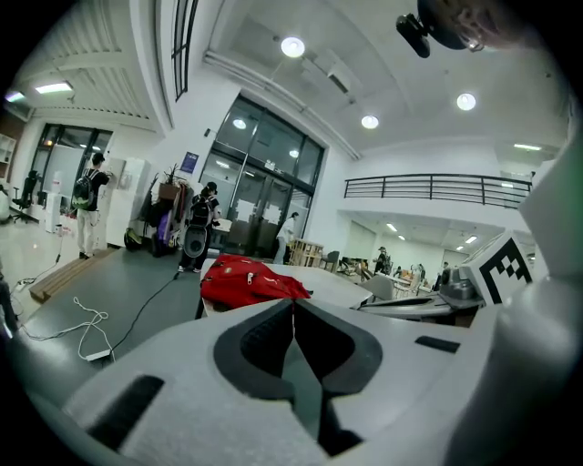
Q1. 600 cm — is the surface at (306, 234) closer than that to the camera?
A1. Yes

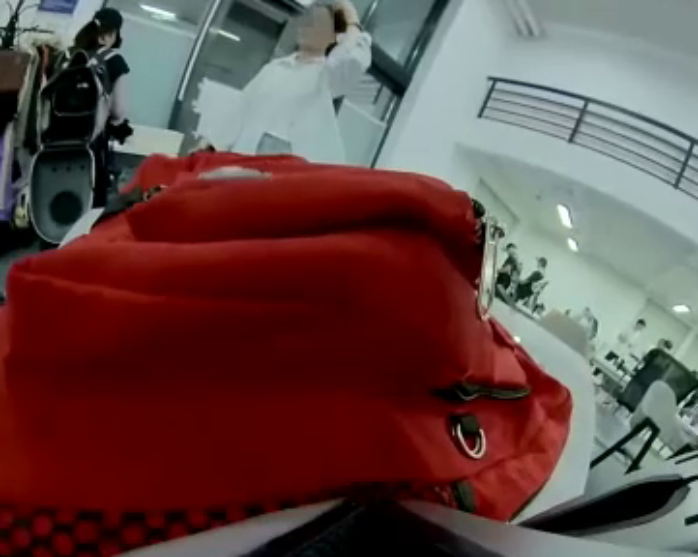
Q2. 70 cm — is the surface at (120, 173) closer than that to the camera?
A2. No

